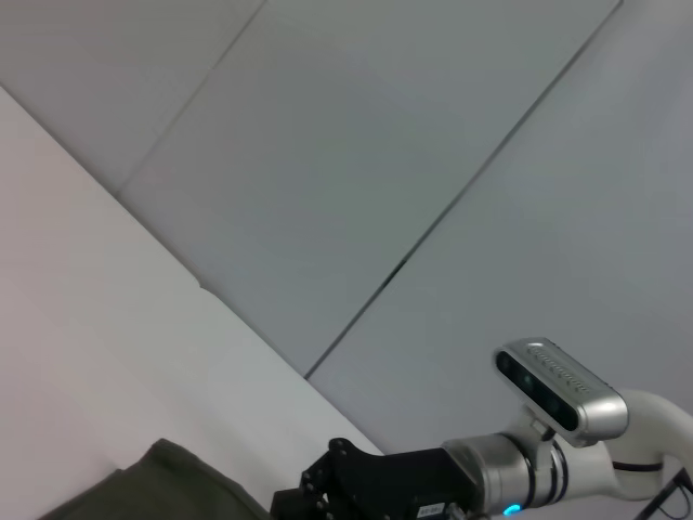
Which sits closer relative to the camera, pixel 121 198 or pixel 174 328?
pixel 174 328

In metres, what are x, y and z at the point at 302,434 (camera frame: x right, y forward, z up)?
(-0.036, 0.666, -0.172)

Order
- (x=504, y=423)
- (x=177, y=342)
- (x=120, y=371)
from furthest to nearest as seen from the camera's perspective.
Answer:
(x=504, y=423) > (x=177, y=342) > (x=120, y=371)

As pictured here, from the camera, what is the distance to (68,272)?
599mm

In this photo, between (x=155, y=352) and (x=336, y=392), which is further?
(x=336, y=392)

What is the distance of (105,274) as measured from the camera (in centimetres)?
65.7

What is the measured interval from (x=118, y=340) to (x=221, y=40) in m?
0.49

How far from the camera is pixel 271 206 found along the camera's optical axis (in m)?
0.85

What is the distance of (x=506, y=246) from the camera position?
2.521 feet

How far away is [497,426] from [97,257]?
479 millimetres

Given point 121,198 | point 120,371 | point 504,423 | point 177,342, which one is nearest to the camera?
point 120,371

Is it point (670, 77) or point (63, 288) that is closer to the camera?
point (63, 288)

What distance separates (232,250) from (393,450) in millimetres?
325

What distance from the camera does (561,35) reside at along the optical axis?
76.3 cm

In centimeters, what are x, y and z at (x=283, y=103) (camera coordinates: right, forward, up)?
(-7.2, 85.5, 20.9)

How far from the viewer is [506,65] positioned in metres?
0.78

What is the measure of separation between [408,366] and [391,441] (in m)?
0.09

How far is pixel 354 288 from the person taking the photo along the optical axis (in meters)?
0.82

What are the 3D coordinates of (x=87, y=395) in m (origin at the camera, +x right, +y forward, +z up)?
(-0.169, 0.448, -0.089)

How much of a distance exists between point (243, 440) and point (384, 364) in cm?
28.2

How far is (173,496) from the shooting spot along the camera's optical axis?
0.36 m

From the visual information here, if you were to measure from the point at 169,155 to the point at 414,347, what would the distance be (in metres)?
0.42

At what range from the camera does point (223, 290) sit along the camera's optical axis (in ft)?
2.85
